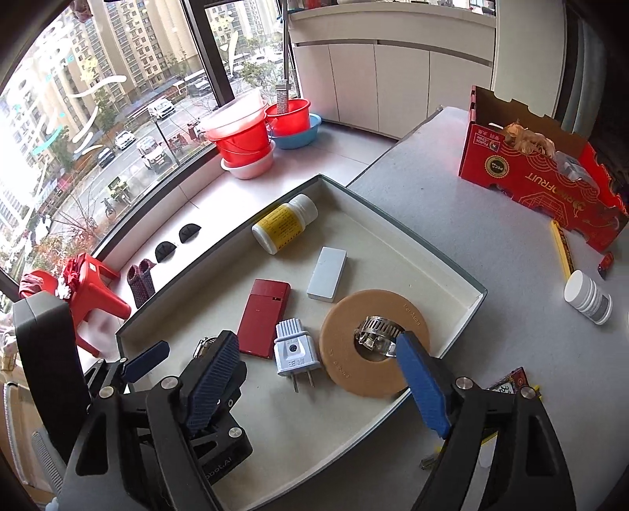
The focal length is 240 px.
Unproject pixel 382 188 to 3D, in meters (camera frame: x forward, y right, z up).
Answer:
(0.283, 0.081, 0.100)

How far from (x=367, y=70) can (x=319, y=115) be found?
1.821ft

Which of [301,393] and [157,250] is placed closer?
[301,393]

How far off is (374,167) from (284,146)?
122.5 centimetres

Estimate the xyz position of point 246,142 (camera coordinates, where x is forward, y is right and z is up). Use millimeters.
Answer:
(1073, -359, 640)

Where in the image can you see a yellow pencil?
[560, 247]

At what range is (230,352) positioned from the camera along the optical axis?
0.326 feet

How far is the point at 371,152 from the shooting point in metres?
1.216

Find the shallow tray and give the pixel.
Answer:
[440, 251]

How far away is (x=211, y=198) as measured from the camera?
1235mm

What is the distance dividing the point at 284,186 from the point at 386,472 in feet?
3.960

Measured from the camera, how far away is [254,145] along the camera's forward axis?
111.1cm

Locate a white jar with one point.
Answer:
(588, 296)

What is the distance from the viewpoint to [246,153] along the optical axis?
3.692 feet

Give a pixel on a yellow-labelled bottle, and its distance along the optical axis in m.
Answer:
(284,222), 0.223 m

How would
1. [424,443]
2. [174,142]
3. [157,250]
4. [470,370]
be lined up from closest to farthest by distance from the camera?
[424,443], [470,370], [157,250], [174,142]

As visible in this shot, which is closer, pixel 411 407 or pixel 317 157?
pixel 411 407

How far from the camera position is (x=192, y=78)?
912 mm

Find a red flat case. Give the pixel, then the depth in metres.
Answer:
(264, 317), 0.195 metres

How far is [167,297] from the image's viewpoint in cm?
21.0

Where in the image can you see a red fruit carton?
[539,173]

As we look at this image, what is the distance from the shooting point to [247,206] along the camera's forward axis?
113.6cm

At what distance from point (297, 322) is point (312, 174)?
44.73 inches
